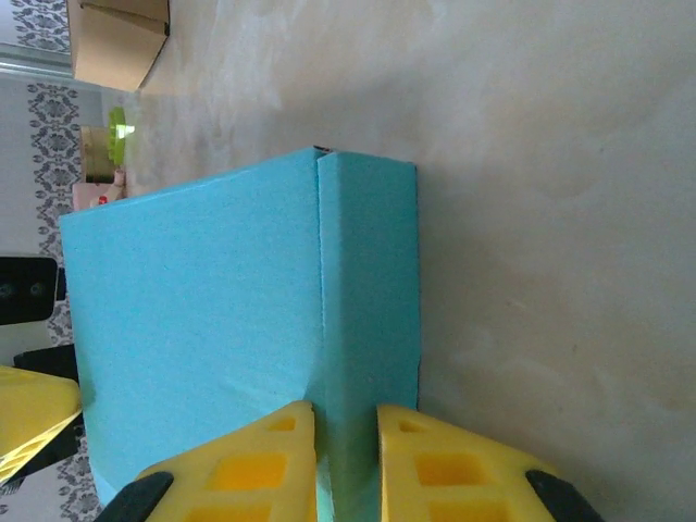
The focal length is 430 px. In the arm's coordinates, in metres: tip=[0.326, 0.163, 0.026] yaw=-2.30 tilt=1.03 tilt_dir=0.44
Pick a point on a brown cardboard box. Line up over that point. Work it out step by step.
Brown cardboard box: pixel (116, 35)
Where the gripper would land: (351, 427)
Offset right in the image ≈ -0.264 m
Offset up in the image ≈ 0.171 m
Image right, in the arm's axes = (cos(yaw), sin(yaw)) = (cos(-2.30), sin(-2.30)) = (-0.666, -0.746)
Image up, in the arm's axes = (-sin(yaw), cos(yaw)) = (0.746, -0.666)
Move = offset right × image right + offset up × image up = -0.264 × (-0.666, -0.746) + 0.171 × (0.746, -0.666) = (0.303, 0.083) m
New position = tip + move = (0.326, 0.163) + (0.303, 0.083) = (0.629, 0.246) m
Distance to move = √(0.303² + 0.083²) = 0.314 m
Already lined up (within 0.02 m)? 0.314 ≥ 0.02, so no
